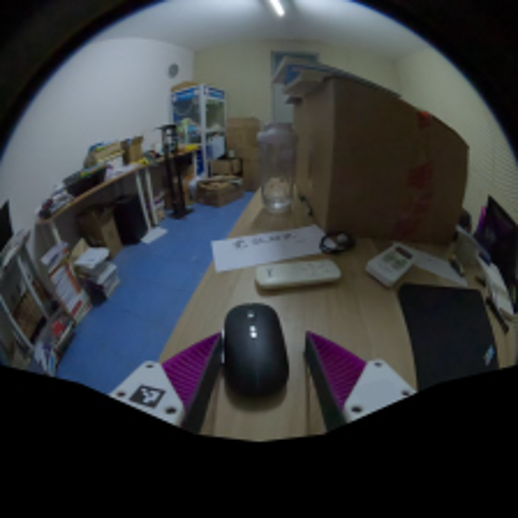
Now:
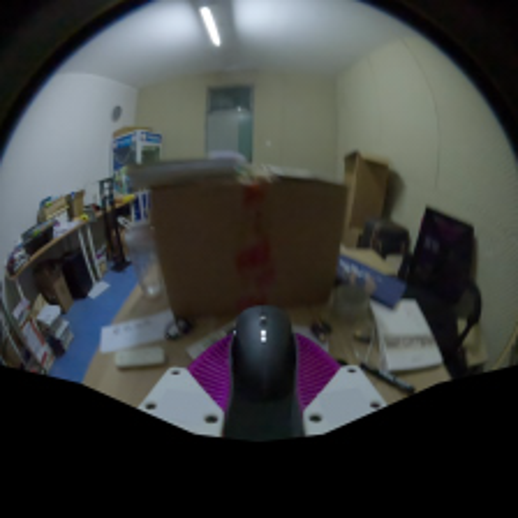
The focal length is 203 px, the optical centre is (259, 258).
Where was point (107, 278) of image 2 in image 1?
[164, 225]
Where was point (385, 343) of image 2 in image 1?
[493, 288]
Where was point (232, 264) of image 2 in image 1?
[405, 177]
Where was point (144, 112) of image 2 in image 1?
[203, 70]
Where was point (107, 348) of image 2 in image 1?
[226, 265]
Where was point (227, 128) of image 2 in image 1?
hidden
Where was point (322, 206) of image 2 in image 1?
[459, 153]
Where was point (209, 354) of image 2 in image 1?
on the gripper
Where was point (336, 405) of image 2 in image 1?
on the gripper
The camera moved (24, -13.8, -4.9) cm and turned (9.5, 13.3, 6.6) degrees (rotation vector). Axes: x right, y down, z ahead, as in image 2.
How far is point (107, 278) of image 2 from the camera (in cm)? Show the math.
Same point in image 1: (164, 225)
Lens distortion: too large to triangulate
Depth by eye ≈ 189.7 cm
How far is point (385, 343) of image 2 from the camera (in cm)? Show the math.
Same point in image 1: (493, 288)
Lens distortion: too large to triangulate
Depth by eye ≈ 35.1 cm
